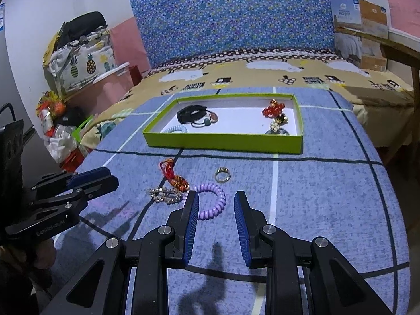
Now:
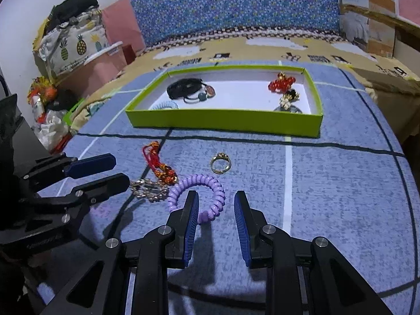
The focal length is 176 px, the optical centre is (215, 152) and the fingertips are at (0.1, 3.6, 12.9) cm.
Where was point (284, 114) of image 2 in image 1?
[273, 137]
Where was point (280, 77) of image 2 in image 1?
[272, 104]
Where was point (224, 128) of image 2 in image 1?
[225, 148]
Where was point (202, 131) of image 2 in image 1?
[208, 150]
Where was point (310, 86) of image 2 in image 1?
[297, 111]
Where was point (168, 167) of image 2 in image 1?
[181, 178]
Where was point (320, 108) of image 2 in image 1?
[301, 130]
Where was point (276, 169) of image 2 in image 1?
[265, 179]
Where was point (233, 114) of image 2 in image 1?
[232, 137]
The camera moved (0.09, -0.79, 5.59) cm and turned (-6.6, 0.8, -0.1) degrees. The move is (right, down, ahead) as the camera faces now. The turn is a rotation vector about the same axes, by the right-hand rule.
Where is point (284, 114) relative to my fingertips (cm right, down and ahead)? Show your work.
Same point in image 1: (273, 137)
Lens distortion: too large to triangulate
Estimated depth ≈ 17.5 cm
Right of the camera ≈ 7.5 cm
Down from the camera ≈ -4.0 cm
Offset = (right, down, depth) - fingertips = (7.5, -4.0, 17.5) - (0.1, 3.6, 12.9) = (7.4, -7.6, 4.6) cm
Is that point where the fingertips would close? no
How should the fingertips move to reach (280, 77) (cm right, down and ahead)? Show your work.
Same point in image 1: (272, 104)
Lens distortion: too large to triangulate
Estimated depth ≈ 25.3 cm
Right of the camera ≈ 10.6 cm
Down from the camera ≈ -12.2 cm
Offset = (right, down, depth) - fingertips = (10.6, -12.2, 25.3) - (0.1, 3.6, 12.9) = (10.5, -15.8, 12.4) cm
Is that point where the fingertips would close? no
